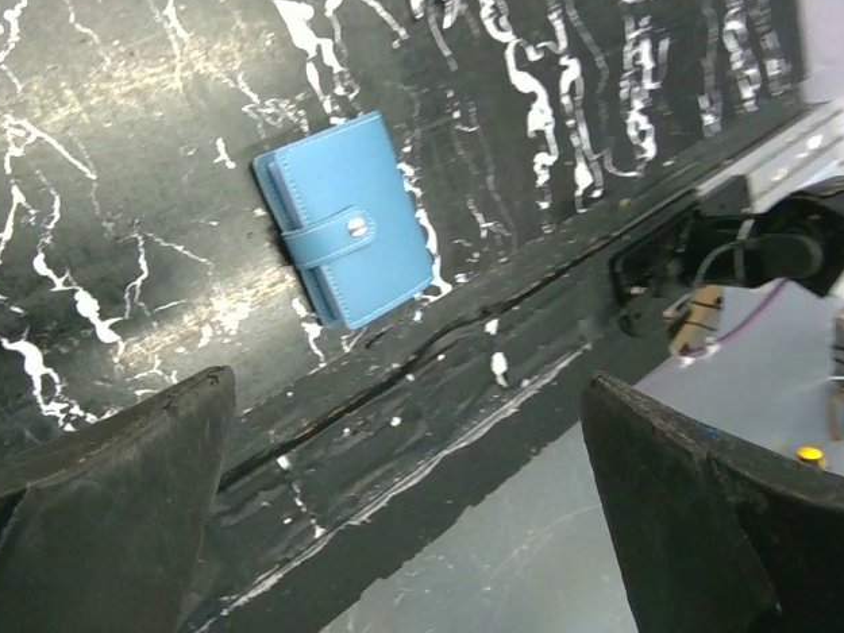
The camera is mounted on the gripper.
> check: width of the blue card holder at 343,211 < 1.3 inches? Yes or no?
no
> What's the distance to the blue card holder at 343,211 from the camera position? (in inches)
roughly 12.4 inches
